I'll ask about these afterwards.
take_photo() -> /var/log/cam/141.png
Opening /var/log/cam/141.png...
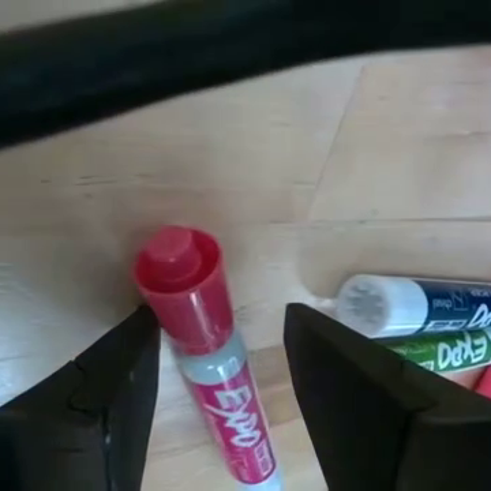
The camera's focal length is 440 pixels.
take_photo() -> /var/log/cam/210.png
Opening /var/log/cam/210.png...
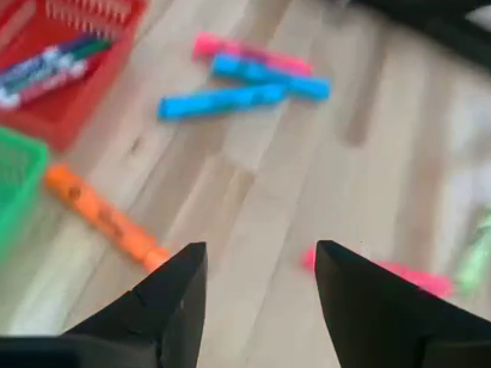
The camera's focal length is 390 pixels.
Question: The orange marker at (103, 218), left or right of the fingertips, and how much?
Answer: left 10.0 centimeters

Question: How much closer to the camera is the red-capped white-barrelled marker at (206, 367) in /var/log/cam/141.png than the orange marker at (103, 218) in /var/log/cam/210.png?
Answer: 17.7 centimeters

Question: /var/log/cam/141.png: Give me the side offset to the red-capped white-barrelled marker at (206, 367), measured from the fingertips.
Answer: left 0.5 centimeters

